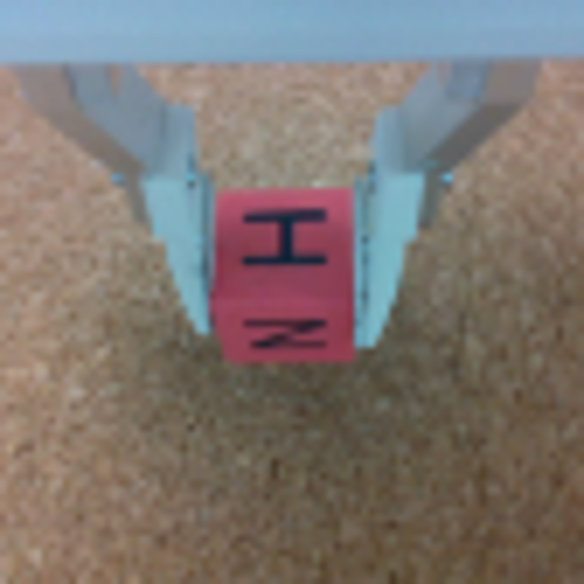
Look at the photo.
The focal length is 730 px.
- How far is point (x=524, y=511) from me, looking through this camera?
- 20.0 centimetres
- Judge whether point (x=399, y=73) lies more than 14 centimetres away from the camera.
- yes
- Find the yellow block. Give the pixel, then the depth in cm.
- not in the image
- Does the photo show a pink block?
- yes
